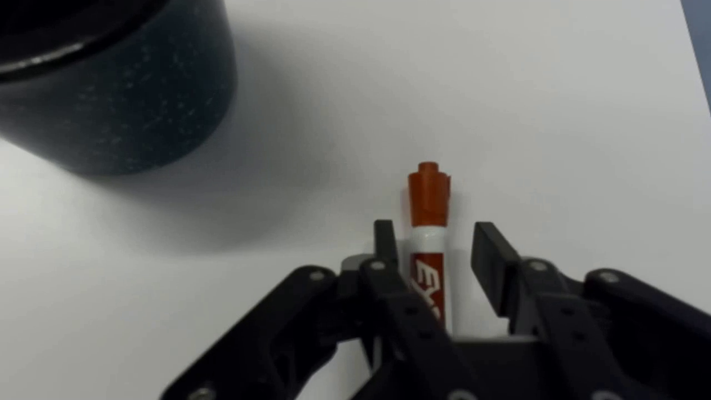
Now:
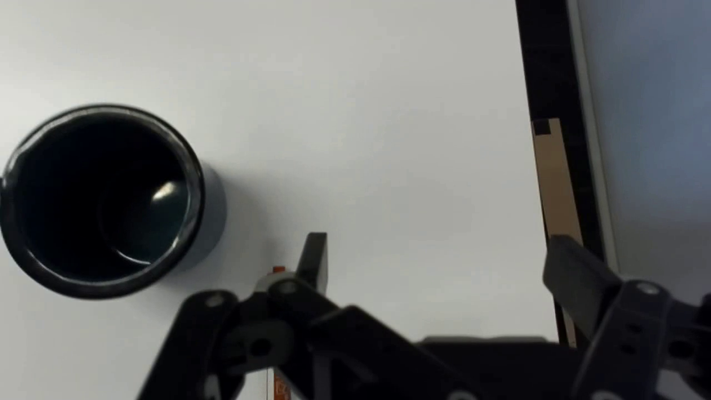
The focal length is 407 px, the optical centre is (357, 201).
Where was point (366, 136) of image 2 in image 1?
out of view
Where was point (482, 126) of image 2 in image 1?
out of view
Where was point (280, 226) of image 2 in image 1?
[326, 112]
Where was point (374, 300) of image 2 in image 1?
hidden
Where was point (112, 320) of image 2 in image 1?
[22, 255]
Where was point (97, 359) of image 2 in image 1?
out of view
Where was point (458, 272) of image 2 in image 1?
[604, 199]
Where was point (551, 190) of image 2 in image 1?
hidden
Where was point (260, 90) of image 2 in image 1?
out of view
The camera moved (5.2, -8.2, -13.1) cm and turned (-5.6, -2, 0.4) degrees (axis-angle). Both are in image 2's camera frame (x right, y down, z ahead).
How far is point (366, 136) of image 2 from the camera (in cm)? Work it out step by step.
Match in image 1: out of view, so can't triangulate
Depth by eye ≈ 33.8 cm
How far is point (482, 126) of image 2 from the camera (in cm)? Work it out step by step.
Match in image 1: out of view, so can't triangulate
Depth by eye ≈ 35.3 cm
